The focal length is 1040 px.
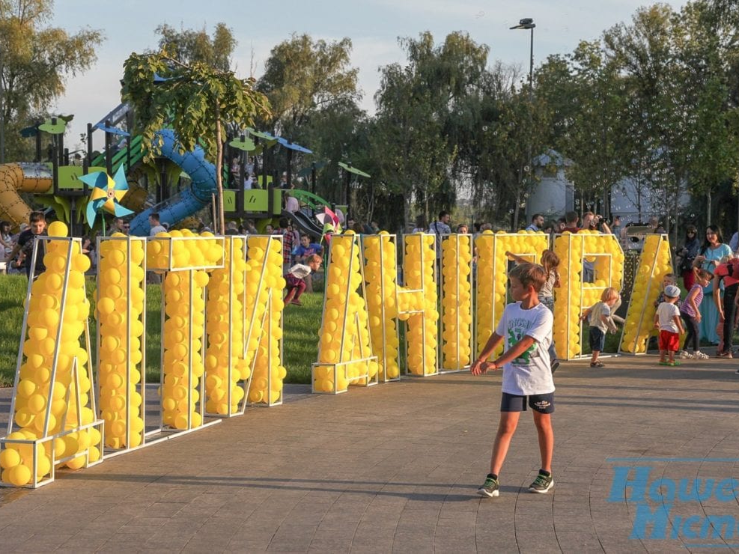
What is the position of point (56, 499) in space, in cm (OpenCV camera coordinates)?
(-199, 142, 662)

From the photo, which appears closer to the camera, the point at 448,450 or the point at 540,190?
the point at 448,450

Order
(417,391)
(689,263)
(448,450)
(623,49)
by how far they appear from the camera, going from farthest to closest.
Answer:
(623,49) → (689,263) → (417,391) → (448,450)

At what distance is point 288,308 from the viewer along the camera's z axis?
674 inches

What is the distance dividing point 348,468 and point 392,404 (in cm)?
296

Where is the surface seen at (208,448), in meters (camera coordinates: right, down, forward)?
(-1.27, 1.35, 8.22)

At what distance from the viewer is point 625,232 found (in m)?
28.5

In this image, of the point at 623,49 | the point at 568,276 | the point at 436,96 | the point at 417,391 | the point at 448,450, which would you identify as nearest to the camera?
the point at 448,450

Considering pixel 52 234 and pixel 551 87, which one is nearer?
pixel 52 234

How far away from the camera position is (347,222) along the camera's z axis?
2937 centimetres

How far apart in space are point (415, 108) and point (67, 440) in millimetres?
38677

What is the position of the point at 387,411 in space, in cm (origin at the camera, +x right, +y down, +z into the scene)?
(17, 129, 997)

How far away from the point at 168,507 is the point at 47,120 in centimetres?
3095

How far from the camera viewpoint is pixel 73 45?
4866cm

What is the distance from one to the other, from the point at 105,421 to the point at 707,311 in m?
10.8

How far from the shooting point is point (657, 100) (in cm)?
3478

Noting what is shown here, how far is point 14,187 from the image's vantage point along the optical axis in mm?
34863

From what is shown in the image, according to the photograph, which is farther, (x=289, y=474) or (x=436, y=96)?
(x=436, y=96)

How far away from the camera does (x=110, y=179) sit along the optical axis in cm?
1685

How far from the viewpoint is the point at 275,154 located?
1839 inches

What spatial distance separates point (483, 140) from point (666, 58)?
38.0 feet

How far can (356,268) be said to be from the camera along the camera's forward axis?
37.5 ft

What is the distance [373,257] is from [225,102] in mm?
6473
